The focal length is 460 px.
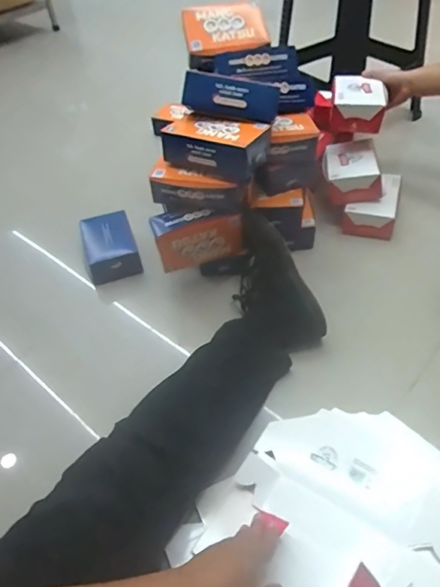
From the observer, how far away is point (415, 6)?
1.255 m

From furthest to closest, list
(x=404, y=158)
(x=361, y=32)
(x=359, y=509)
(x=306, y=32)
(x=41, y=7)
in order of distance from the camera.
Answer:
(x=41, y=7), (x=404, y=158), (x=306, y=32), (x=361, y=32), (x=359, y=509)

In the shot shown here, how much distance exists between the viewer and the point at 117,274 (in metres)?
1.012

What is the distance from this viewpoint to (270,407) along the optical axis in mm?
770

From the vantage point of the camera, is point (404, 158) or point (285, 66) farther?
point (404, 158)

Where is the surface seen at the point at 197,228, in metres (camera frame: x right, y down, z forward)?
(-0.043, -0.125, 0.892)

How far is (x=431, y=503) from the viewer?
632mm

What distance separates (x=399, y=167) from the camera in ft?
5.197

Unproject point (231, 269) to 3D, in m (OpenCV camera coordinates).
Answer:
(0.025, -0.053, 1.005)

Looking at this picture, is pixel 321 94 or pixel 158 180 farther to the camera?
pixel 321 94

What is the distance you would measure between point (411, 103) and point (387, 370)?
1007 mm

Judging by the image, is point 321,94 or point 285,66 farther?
point 321,94

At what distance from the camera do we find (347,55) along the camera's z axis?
1.263 m

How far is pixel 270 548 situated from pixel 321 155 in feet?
2.952

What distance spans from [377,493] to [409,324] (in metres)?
0.361

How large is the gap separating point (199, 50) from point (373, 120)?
1.345ft

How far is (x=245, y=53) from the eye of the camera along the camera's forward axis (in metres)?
0.992

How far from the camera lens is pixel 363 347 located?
2.804ft

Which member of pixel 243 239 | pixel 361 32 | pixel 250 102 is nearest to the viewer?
pixel 250 102

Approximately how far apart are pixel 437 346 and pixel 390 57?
0.919 m

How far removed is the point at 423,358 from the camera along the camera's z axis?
2.724ft

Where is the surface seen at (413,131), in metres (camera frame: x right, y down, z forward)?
(0.628, -0.526, 1.501)

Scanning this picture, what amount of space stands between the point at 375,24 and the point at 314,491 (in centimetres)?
115.9
